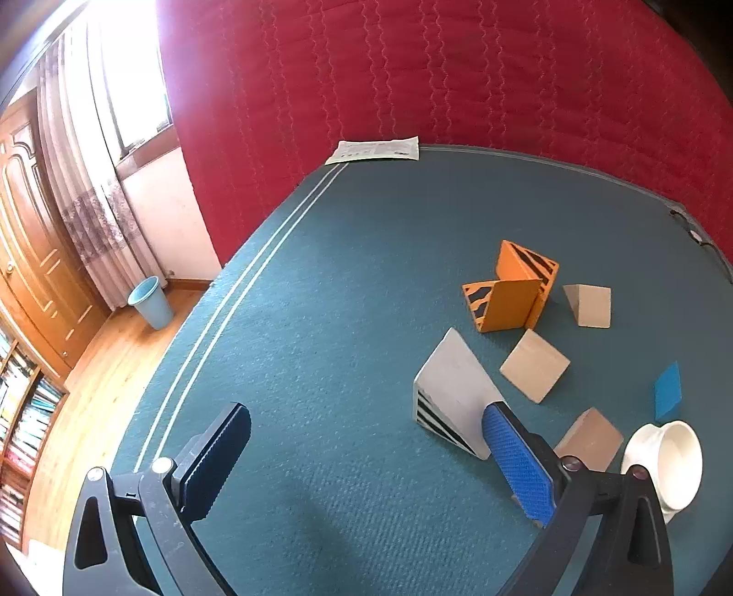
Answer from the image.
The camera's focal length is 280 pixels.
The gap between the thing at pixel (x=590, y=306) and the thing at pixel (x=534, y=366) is 4.8 centimeters.
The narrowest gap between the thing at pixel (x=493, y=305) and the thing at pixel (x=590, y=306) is 4.3 centimeters.
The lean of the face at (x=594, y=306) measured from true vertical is 46 degrees.
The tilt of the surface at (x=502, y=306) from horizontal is 89 degrees.
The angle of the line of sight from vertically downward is 46 degrees.
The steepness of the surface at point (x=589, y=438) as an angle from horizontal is 2 degrees.
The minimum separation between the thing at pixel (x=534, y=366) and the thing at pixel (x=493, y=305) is 1.6 centimeters.
